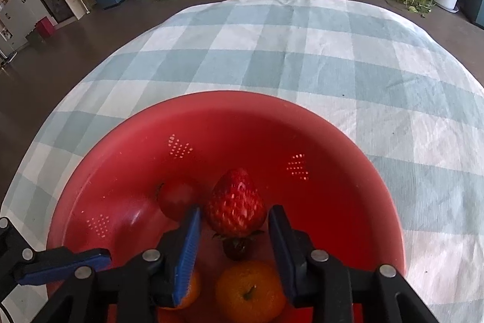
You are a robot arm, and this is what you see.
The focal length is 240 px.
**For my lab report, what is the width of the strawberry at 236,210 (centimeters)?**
about 3.0 centimeters

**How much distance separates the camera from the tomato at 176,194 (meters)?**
about 0.146 meters

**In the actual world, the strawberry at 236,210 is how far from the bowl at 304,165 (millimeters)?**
about 48 millimeters

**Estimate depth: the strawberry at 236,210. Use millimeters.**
about 110 millimeters

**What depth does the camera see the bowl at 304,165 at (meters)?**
about 0.129 meters

